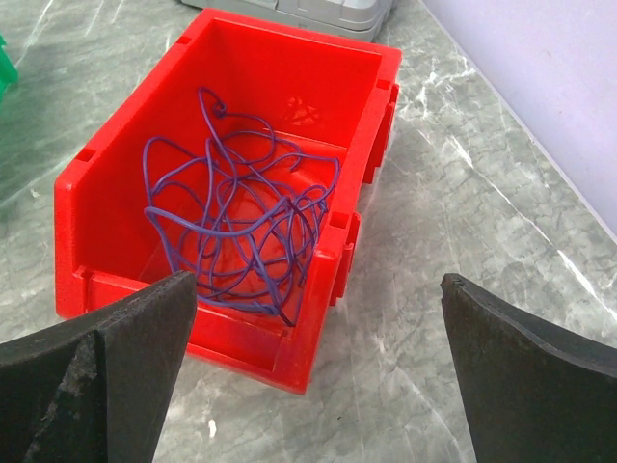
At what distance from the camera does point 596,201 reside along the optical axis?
29.5cm

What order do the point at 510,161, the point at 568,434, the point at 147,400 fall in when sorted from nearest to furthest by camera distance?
the point at 568,434 → the point at 147,400 → the point at 510,161

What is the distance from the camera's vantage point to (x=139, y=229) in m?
0.222

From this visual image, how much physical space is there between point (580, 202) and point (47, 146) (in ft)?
1.198

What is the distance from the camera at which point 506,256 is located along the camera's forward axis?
0.248 metres

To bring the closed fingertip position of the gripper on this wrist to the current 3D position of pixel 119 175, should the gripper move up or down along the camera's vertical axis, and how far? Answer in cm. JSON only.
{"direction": "up", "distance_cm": 4.4}

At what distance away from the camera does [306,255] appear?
0.795 ft

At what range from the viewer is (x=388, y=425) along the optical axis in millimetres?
197

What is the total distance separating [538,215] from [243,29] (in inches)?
8.52

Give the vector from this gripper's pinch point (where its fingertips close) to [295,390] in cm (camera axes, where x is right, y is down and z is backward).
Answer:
(-0.9, 4.9, -2.9)

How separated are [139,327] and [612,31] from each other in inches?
12.81

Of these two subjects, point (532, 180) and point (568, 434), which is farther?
point (532, 180)

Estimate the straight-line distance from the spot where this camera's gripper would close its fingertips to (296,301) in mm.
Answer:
81

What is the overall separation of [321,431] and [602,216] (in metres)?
0.250

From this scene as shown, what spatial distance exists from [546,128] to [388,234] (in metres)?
0.189

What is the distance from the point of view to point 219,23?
242mm

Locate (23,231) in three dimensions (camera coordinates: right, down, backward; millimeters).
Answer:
(-168, 0, -256)

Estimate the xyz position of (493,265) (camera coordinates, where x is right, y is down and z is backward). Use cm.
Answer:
(11.1, 2.1, -24.4)

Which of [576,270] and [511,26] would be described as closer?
[576,270]

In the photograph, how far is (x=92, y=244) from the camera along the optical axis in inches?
7.56

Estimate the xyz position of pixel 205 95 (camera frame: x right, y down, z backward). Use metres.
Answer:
(-0.061, -0.081, -0.252)

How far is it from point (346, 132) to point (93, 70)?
0.213 meters

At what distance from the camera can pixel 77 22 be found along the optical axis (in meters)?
0.374

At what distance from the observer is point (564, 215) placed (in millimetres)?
265

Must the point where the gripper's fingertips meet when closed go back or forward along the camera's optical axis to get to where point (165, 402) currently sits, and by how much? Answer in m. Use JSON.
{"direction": "back", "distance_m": 0.023}

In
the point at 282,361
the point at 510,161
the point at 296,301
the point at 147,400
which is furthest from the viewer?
the point at 510,161
